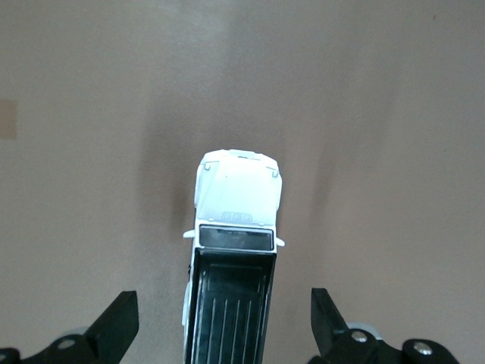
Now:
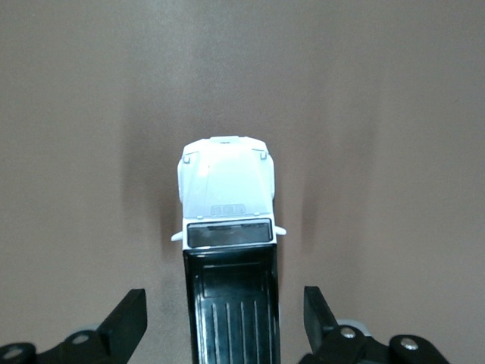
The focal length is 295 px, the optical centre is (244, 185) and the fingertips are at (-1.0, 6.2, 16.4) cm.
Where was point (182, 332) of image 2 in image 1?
[171, 318]
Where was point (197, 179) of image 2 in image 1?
[214, 186]
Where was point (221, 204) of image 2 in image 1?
[232, 211]
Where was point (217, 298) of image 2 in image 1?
[218, 294]
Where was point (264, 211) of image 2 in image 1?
[268, 223]
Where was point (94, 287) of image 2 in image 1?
[97, 267]
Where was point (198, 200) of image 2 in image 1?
[212, 204]
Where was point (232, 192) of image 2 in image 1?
[243, 201]
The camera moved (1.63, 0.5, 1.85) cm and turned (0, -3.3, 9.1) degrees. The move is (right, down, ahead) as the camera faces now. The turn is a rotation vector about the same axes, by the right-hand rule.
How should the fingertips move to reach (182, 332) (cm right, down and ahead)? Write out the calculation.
In image 1: (171, 318)
Lens distortion: small
Without the rotation = (171, 318) rotated by (0, 3.3, -9.1) degrees = (210, 325)
Shift in x = 210 − 182 = 28 px
Pixels from centre = 210 − 244 = -34 px
Depth = (focal length × move right − pixels from centre × move ahead) ÷ shift = (295 × 1.63 − (-34) × 1.85) ÷ 28 = (480.85 − (-62.9)) ÷ 28 = 543.75 ÷ 28 = 19.4 cm
Right of the camera ≈ -4.2 cm
Down from the camera ≈ 9.8 cm
Offset = (right, down, depth) − fingertips = (-4.2, 9.8, 19.4) − (-1.0, 6.2, 16.4) = (-3.2, 3.6, 3.0) cm
Between the fingers? no
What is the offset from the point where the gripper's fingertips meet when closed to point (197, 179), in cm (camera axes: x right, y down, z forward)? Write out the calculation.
In image 1: (214, 186)
Lens distortion: small
Without the rotation = (214, 186) rotated by (0, 3.3, -9.1) degrees = (232, 189)
Shift in x = 232 − 197 = 35 px
Pixels from centre = 232 − 244 = -12 px
Depth = (focal length × move right − pixels from centre × move ahead) ÷ shift = (295 × 1.63 − (-12) × 1.85) ÷ 35 = (480.85 − (-22.2)) ÷ 35 = 503.05 ÷ 35 = 14.4 cm
Right of the camera = (x − centre x) × depth ÷ focal length = (197 − 244) × 14.4 ÷ 295 = -2.3 cm
Down from the camera = (y − centre y) × depth ÷ focal length = (179 − 185) × 14.4 ÷ 295 = -0.3 cm
Offset = (right, down, depth) − fingertips = (-2.3, -0.3, 14.4) − (-1.0, 6.2, 16.4) = (-1.3, -6.5, -2.0) cm
Between the fingers? no
